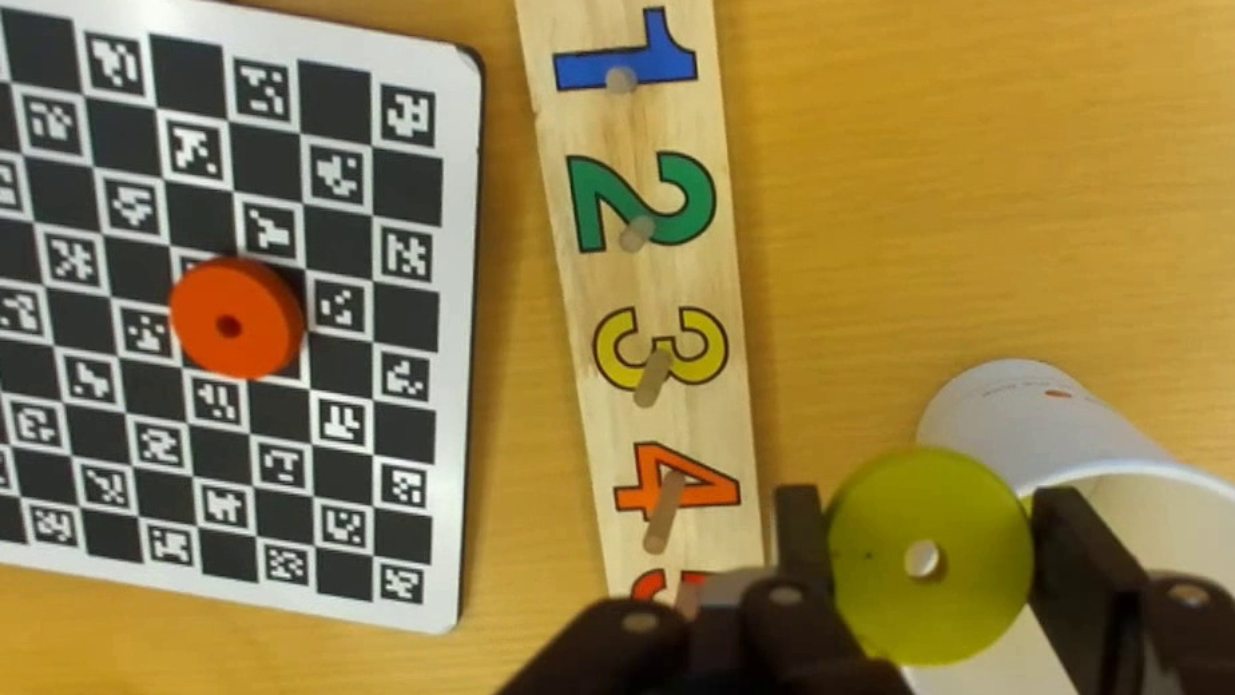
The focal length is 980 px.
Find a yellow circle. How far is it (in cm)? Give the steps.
Position in the image: (930, 624)
Edges: (927, 446), (934, 665)
Size in the image = sqrt((934 - 927)^2 + (665 - 446)^2) = 219 px
Physical size: about 3.9 cm
Depth = focal length * physical size / size in the image = 980 * 3.9 / 219 = 17.5 cm
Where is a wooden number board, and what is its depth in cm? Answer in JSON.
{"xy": [642, 292], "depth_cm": 29.4}
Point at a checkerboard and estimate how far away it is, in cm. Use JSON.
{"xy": [94, 465], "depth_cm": 32.6}
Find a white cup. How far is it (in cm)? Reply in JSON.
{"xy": [1029, 424], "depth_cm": 23.9}
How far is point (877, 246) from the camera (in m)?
0.298
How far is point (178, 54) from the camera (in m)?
0.266
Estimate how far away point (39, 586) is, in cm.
35.6
